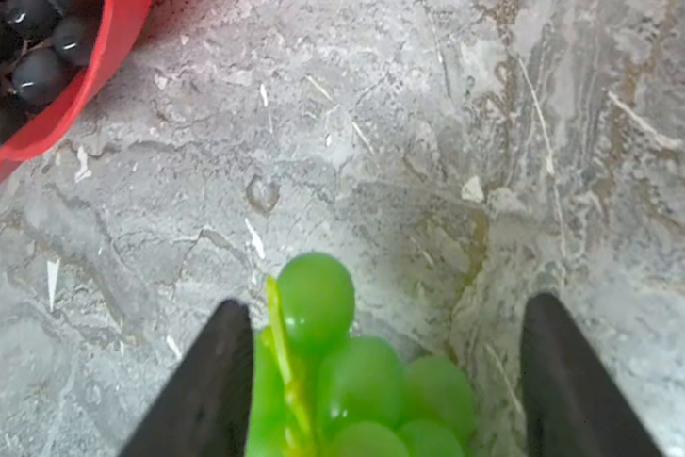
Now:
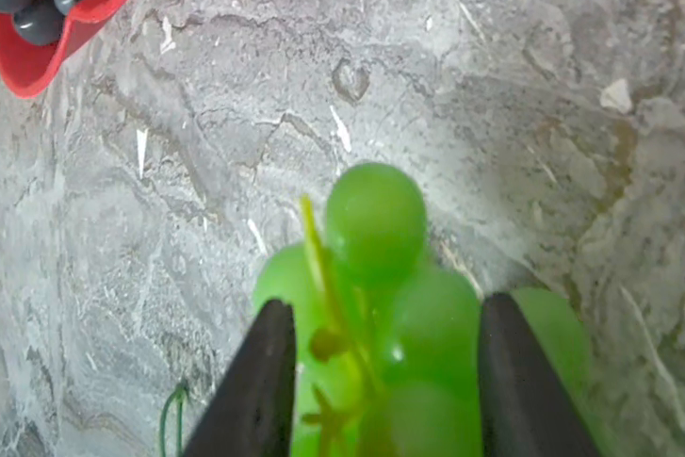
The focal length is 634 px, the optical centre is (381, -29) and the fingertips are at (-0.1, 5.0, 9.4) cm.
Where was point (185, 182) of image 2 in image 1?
[100, 308]
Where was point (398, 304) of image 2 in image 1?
[335, 370]
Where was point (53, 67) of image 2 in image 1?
out of view
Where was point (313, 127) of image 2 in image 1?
[229, 240]
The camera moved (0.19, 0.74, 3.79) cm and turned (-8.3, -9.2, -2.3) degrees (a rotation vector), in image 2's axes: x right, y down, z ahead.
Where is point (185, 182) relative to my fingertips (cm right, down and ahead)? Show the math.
Match in image 1: (100, 308)
Lens distortion: small
With the camera's turn undone = (100, 308) rotated by (8.3, 9.2, 2.3) degrees = (217, 175)
Shift in x = 217 - 185 = 32 px
Pixels from centre = 217 - 381 = -164 px
Depth = (focal length · move right - pixels from centre · move ahead) / shift = (634 · 0.19 - (-164) · 3.79) / 32 = (120.46 - (-621.56)) / 32 = 742.02 / 32 = 23.2 cm
Right of the camera ≈ -7.2 cm
Down from the camera ≈ 7.2 cm
Offset = (right, down, depth) - fingertips = (-7.2, 7.2, 23.2) - (-0.1, 5.0, 9.4) = (-7.1, 2.2, 13.8) cm
Between the fingers? no
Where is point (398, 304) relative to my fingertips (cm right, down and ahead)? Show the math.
Match in image 1: (335, 370)
Lens distortion: small, but non-square pixels can throw off triangulation
Depth by eye ≈ 9.5 cm
Right of the camera ≈ 0.3 cm
Down from the camera ≈ 4.7 cm
Offset = (right, down, depth) - fingertips = (0.3, 4.7, 9.5) - (-0.1, 5.0, 9.4) = (0.4, -0.3, 0.1) cm
Between the fingers? yes
